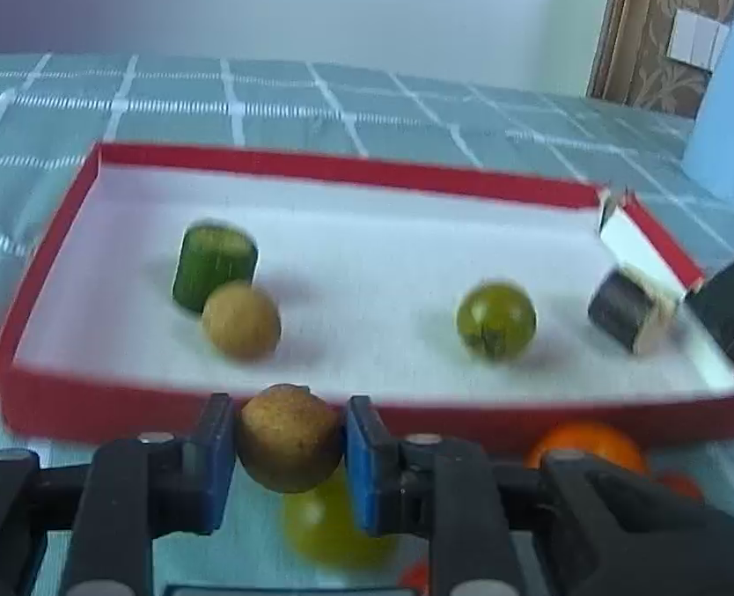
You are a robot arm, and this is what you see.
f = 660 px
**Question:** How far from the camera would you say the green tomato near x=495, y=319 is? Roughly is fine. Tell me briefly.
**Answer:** Depth: 26 cm.

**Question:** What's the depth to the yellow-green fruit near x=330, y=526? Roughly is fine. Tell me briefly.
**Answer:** Its depth is about 17 cm.

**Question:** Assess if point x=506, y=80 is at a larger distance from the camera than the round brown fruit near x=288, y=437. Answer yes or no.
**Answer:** yes

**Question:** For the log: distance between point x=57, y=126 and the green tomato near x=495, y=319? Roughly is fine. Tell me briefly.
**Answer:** approx 33 cm

